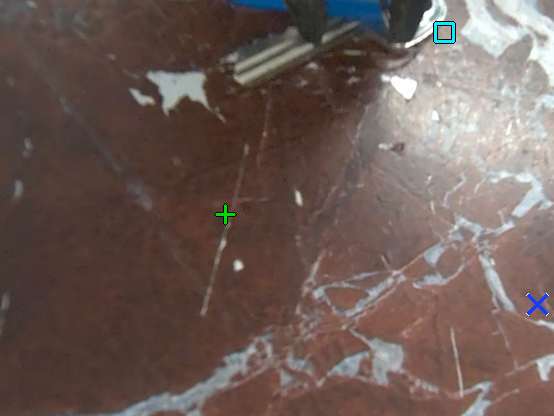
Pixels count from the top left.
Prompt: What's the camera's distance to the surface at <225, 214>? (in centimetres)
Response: The depth is 9.6 centimeters.

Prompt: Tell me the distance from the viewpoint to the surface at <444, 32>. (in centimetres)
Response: Around 10.8 centimeters.

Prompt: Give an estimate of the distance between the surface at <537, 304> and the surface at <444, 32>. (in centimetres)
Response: Looks like 6.6 centimeters.

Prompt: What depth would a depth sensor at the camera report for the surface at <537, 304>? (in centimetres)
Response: 9.2 centimeters, roughly.

